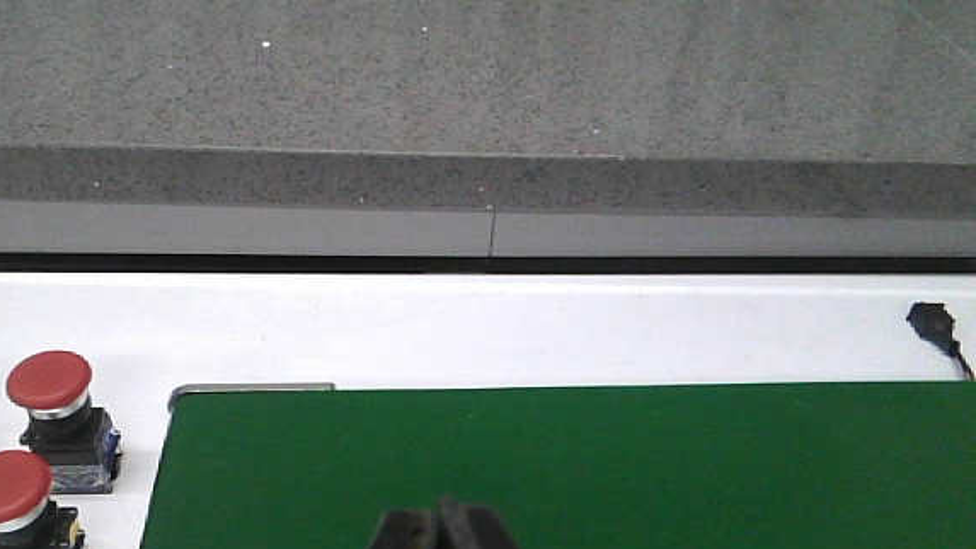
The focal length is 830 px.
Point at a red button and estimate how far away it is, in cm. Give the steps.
Position in the image: (46, 382)
Endpoints: (7, 381), (89, 381)
Span in pixels = 89 − 7 = 82 px
Physical span ≈ 3.7 cm
Depth = focal length × physical span ÷ span in pixels = 830 × 3.7 ÷ 82 = 37.5 cm
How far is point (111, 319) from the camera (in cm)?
54.3
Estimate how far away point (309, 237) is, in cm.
57.4
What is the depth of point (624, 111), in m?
0.57
